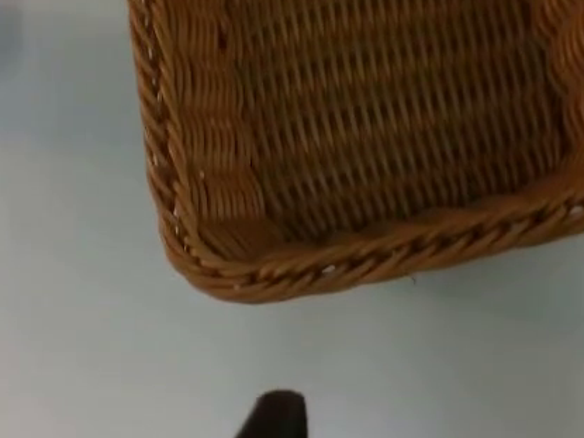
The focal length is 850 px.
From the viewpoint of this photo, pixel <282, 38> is 15 in away.
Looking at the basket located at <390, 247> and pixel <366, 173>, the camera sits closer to the basket located at <390, 247>.
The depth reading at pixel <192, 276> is 12 in.
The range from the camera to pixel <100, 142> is 15 in.
